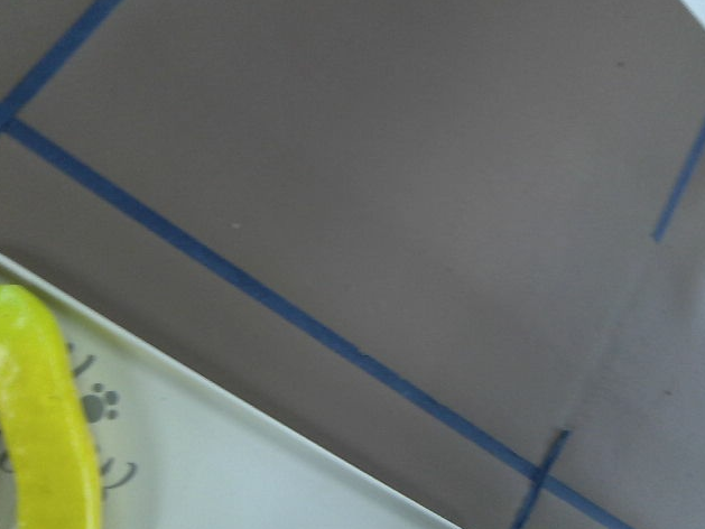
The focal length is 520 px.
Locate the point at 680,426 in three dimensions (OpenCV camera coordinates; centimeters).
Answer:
(26.4, 13.0, 41.7)

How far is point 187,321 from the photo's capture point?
0.288 metres

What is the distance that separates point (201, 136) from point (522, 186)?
0.734 ft

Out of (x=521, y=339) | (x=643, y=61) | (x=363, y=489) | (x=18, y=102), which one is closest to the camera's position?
(x=18, y=102)

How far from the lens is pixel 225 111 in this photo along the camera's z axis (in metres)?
0.303

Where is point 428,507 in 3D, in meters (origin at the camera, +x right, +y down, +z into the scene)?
(0.049, 0.155, 0.332)

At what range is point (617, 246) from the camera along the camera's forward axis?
404 mm

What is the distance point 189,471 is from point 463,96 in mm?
293

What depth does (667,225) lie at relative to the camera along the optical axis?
425 mm

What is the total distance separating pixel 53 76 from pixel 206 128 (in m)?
0.081

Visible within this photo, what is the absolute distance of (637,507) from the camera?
15.58 inches

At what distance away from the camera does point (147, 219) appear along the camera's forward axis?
28.4 cm

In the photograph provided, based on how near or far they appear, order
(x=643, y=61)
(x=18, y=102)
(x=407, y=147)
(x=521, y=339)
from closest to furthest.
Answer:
(x=18, y=102) < (x=407, y=147) < (x=521, y=339) < (x=643, y=61)

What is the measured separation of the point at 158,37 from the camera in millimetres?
292

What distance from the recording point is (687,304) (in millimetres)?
428

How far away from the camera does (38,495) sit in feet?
0.745

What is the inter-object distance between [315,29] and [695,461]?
0.441 metres

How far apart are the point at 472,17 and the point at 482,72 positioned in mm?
39

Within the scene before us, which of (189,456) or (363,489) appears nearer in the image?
(189,456)

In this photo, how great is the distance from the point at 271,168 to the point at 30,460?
19.0 cm

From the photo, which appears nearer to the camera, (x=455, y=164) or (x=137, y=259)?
(x=137, y=259)

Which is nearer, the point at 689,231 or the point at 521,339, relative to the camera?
the point at 521,339

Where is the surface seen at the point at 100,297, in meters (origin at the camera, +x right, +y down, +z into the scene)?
(-0.132, 0.017, 0.273)
